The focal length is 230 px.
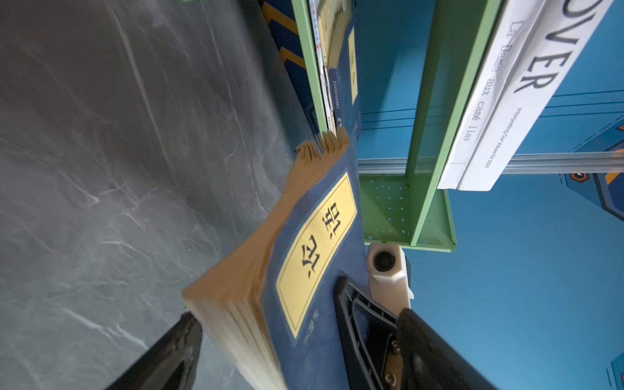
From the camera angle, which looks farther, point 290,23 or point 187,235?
point 290,23

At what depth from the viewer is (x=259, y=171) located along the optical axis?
38.1cm

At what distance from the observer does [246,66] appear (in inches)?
13.29

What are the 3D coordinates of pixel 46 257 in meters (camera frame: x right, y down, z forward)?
(-0.157, 0.035, 0.126)

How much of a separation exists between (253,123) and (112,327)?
0.287 meters

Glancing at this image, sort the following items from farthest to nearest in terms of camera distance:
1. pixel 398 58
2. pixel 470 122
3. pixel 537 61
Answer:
pixel 398 58, pixel 470 122, pixel 537 61

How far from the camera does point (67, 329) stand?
135 millimetres

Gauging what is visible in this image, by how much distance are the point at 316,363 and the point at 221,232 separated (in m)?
0.216

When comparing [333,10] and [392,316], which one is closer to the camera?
[392,316]

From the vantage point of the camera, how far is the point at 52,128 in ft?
0.423

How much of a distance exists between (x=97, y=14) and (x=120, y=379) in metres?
0.213

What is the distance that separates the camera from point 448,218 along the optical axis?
55.5cm

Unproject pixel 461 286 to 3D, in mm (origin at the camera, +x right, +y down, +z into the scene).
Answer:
(451, 260, 712)

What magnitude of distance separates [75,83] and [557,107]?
0.853 meters

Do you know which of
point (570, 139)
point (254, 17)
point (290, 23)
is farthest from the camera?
point (570, 139)

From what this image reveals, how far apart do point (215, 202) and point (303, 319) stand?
21.4cm

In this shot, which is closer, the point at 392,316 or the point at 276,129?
the point at 392,316

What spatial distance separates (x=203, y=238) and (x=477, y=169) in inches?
13.79

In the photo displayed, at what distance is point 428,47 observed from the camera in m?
0.375

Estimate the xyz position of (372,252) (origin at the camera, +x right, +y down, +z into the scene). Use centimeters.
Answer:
(6.2, 5.5, 23.8)

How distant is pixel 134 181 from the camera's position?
0.176m

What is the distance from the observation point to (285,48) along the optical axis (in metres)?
0.461

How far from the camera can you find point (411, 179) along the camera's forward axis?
59.0cm
